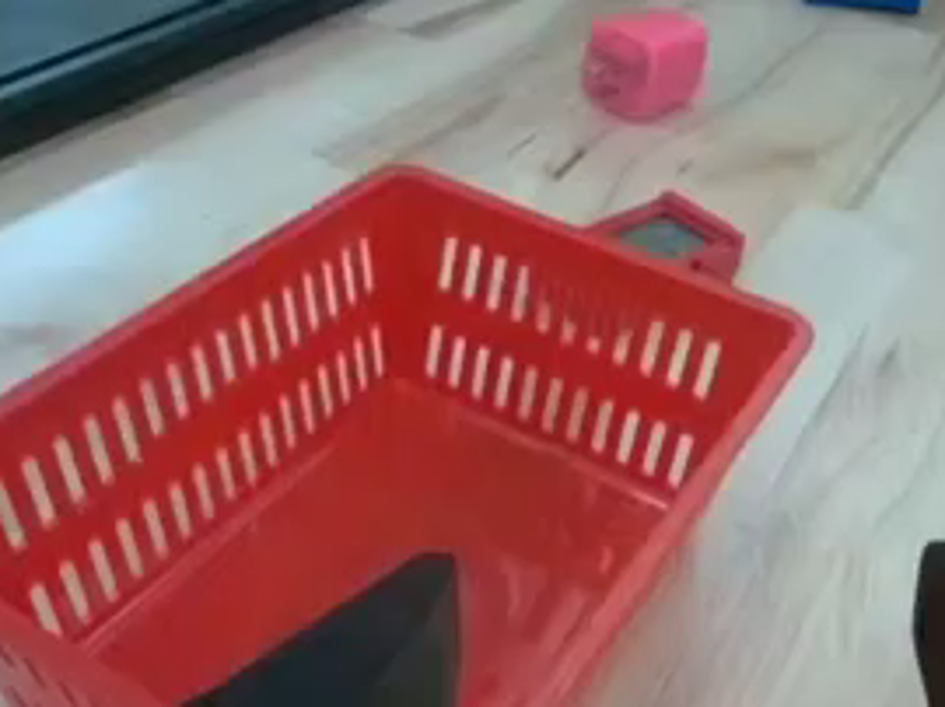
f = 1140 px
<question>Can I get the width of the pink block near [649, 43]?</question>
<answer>Approximately 2.0 in</answer>
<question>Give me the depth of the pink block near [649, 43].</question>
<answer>Approximately 17.1 in</answer>
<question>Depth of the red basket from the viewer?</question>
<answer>Approximately 11.6 in</answer>
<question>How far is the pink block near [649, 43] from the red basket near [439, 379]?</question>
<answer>Approximately 7.9 in</answer>
